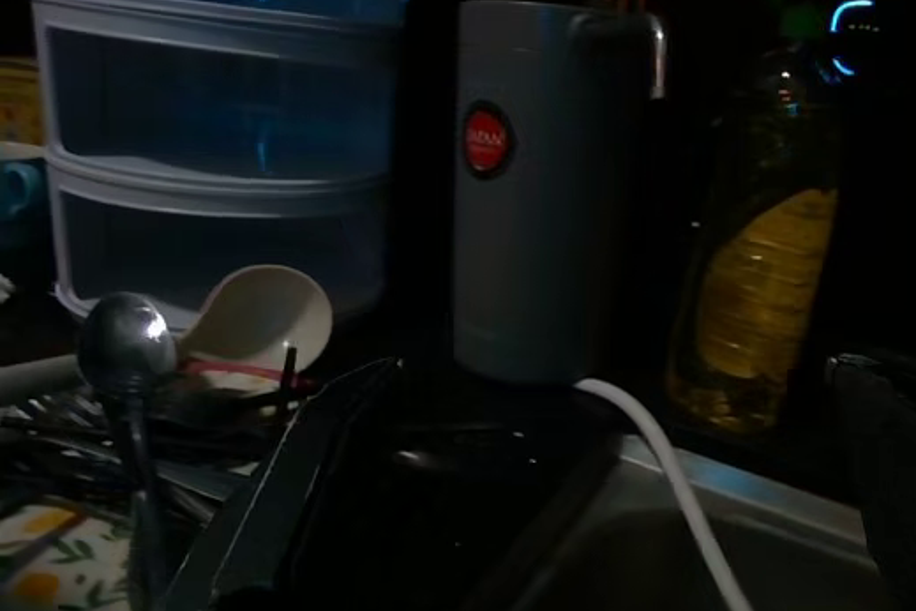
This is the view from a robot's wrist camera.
A grasp on the grey canister requires a jaw opening of about eleven centimetres.
The longest side of the grey canister is approximately twenty-four centimetres.
In this image, the depth of the grey canister is roughly forty-two centimetres.
